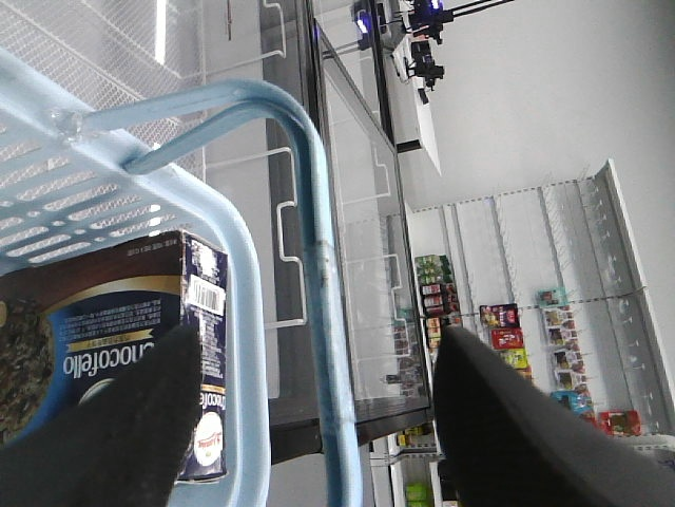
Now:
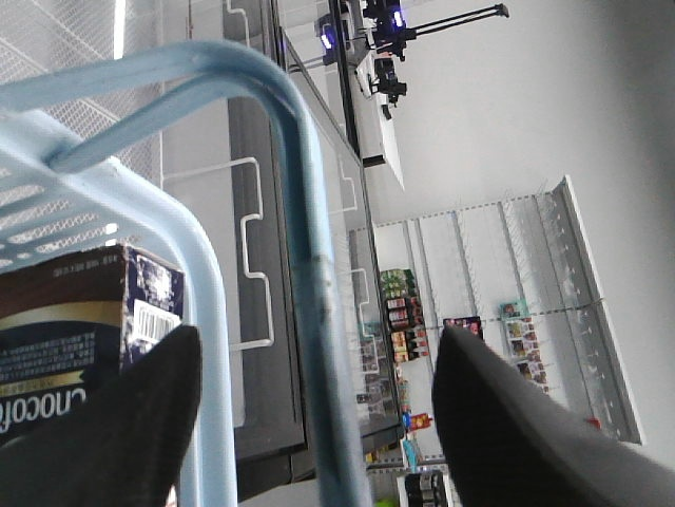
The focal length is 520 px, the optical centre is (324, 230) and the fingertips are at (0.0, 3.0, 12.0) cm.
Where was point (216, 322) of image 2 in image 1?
[253, 295]
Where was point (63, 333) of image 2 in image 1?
[136, 300]
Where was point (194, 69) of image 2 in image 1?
[234, 99]
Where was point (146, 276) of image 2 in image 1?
[198, 256]
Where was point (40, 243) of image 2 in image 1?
[114, 229]
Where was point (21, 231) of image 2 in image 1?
[101, 219]
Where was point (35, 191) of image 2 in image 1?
[113, 188]
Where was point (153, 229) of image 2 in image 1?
[202, 218]
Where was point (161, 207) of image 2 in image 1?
[209, 200]
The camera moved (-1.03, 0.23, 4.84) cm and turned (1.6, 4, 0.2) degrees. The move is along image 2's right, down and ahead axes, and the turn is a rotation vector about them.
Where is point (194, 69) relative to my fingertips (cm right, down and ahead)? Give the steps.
Same point in image 1: (234, 99)
Lens distortion: small
With the camera's turn undone = (234, 99) rotated by (-1.6, -4, -0.2) degrees = (196, 113)
Parallax in y = 113 - 69 = 44 px
Pixels from centre = 113 - 230 = -117 px
Depth = (focal length * move down - pixels from centre * move ahead) / parallax = (520 * 0.23 - (-117) * 4.84) / 44 = (119.6 - (-566.28)) / 44 = 685.88 / 44 = 15.6 cm
Right of the camera = (x - centre x) * depth / focal length = (194 - 324) * 15.6 / 520 = -3.9 cm
Down from the camera = (y - centre y) * depth / focal length = (69 - 230) * 15.6 / 520 = -4.8 cm
Offset = (right, down, depth) - fingertips = (-3.9, -4.8, 15.6) - (0.0, 3.0, 12.0) = (-3.9, -7.8, 3.6) cm
Between the fingers? no
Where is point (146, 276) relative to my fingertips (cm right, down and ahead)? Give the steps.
Same point in image 1: (198, 256)
Lens distortion: small, but the shift is too small to rely on once the turn is undone
Estimated depth ≈ 22.3 cm
Right of the camera = (x - centre x) * depth / focal length = (146 - 324) * 22.3 / 520 = -7.6 cm
Down from the camera = (y - centre y) * depth / focal length = (276 - 230) * 22.3 / 520 = 2.0 cm
Offset = (right, down, depth) - fingertips = (-7.6, 2.0, 22.3) - (0.0, 3.0, 12.0) = (-7.6, -1.0, 10.3) cm
Between the fingers? no
